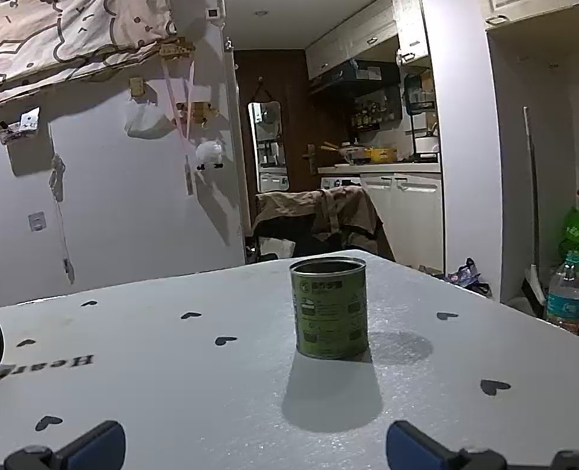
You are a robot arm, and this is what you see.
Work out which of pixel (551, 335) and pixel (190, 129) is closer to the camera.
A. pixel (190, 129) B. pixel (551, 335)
B

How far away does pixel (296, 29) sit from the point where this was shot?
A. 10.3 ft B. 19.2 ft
A

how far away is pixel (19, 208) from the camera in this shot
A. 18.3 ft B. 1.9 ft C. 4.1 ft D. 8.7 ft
C

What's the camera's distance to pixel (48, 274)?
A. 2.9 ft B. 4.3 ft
B

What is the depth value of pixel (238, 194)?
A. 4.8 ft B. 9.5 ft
A

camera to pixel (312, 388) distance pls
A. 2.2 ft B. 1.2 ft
B

